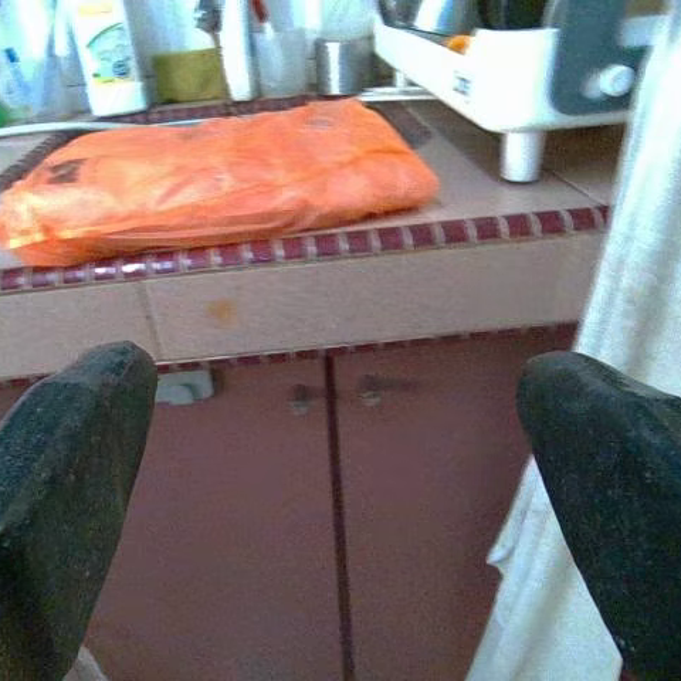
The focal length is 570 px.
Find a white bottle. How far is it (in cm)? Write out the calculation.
Position in the image: (107, 54)
Edge pixels: (81, 61), (135, 50)
Size in the image = √((135 − 81)² + (61 − 50)²) = 55 px
True size ≈ 7.1 cm
Depth = focal length × true size ÷ size in the image = 570 × 7.1 ÷ 55 = 73.6 cm
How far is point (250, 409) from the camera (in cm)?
47.0
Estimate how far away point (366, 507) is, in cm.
55.0
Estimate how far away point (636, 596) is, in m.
0.070
